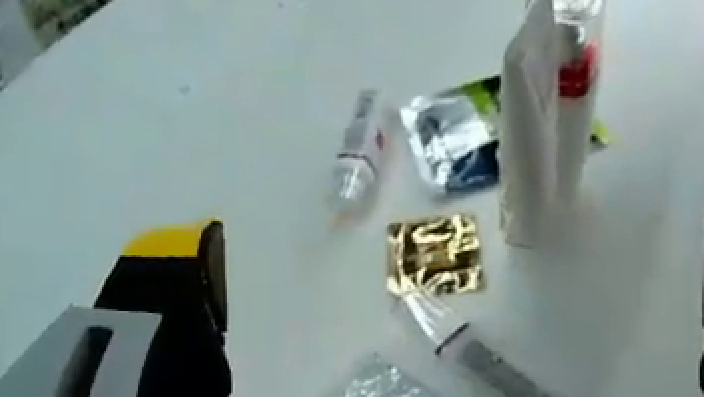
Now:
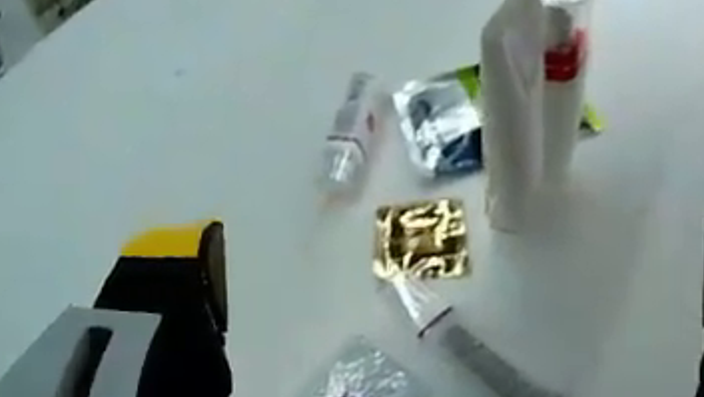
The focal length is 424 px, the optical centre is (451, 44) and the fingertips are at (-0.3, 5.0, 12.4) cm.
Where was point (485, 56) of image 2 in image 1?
[505, 77]
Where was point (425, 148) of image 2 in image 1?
[435, 164]
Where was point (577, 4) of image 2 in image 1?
[589, 21]
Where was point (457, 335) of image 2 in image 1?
[474, 350]
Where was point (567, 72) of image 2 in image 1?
[579, 88]
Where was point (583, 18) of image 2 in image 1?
[594, 34]
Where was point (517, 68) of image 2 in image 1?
[535, 87]
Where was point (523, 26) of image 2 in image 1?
[539, 45]
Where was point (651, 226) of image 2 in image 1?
[663, 236]
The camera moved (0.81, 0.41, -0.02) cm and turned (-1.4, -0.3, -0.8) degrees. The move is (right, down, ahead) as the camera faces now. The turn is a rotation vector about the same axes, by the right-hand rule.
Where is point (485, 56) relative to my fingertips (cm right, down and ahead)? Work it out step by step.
In image 1: (505, 77)
Lens distortion: small
Corrected for the turn = (505, 77) rotated by (1.4, 0.3, 0.8) degrees = (507, 67)
Shift in x = 507 - 485 = 22 px
Pixels from centre = 507 - 451 = 56 px
Depth = (focal length × move right - pixels from centre × move ahead) / shift = (424 × 0.81 - 56 × (-0.02)) / 22 = (343.44 - (-1.12)) / 22 = 344.56 / 22 = 15.7 cm
Right of the camera = (x - centre x) × depth / focal length = (485 - 451) × 15.7 / 424 = 1.3 cm
Down from the camera = (y - centre y) × depth / focal length = (56 - 44) × 15.7 / 424 = 0.4 cm
From the fingertips = (right, down, depth) - fingertips = (1.3, 0.4, 15.7) - (-0.3, 5.0, 12.4) = (1.6, -4.6, 3.3) cm
If I closed now, would that point be between the fingertips? no
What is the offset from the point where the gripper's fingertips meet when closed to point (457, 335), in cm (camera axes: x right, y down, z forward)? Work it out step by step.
In image 1: (474, 350)
Lens distortion: too large to triangulate
Depth by eye ≈ 19.1 cm
Right of the camera ≈ 0.3 cm
Down from the camera ≈ 15.8 cm
From the fingertips = (right, down, depth) - fingertips = (0.3, 15.8, 19.1) - (-0.3, 5.0, 12.4) = (0.6, 10.8, 6.7) cm
If I closed now, would that point be between the fingertips? no
